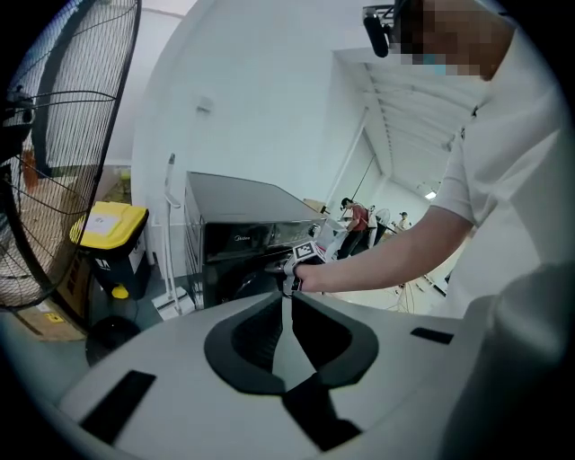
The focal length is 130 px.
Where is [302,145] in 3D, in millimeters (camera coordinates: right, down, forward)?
(164, -881, 1292)

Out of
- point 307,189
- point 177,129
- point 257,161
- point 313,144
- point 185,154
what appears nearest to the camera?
point 177,129

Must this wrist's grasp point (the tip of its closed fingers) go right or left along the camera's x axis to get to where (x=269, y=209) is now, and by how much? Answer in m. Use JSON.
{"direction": "left", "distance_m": 0.071}

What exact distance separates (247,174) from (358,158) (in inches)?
100.43

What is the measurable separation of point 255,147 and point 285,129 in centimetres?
34.3

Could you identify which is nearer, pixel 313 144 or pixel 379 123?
pixel 313 144

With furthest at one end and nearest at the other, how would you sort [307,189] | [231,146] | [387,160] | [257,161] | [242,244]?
[387,160] > [307,189] > [257,161] > [231,146] > [242,244]

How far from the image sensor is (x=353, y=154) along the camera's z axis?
7.535 feet

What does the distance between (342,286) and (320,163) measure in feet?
5.683

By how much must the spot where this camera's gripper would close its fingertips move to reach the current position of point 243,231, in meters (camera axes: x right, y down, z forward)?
(-0.127, -0.046, 0.257)

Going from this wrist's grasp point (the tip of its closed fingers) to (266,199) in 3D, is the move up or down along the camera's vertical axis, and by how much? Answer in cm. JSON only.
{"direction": "up", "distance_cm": 18.7}

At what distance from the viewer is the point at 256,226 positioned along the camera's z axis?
386 millimetres

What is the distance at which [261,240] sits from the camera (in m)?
0.431

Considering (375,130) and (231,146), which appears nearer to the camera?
(231,146)

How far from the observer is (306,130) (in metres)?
1.222

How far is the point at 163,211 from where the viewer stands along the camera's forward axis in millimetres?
647

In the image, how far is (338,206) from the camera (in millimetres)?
3078

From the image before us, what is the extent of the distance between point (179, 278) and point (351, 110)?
278.1 centimetres

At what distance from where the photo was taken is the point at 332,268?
302 mm

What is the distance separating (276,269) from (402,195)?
19.098 ft

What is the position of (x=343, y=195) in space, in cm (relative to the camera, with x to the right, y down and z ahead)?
(130.7, -76.4, 293.4)

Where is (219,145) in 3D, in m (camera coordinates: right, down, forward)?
(-0.465, -0.580, 0.798)

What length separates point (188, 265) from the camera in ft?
2.178

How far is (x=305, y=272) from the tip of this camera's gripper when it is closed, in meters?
0.242

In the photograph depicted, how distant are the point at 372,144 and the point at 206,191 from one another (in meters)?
3.664

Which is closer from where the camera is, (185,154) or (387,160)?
(185,154)

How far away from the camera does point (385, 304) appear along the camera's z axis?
2.012m
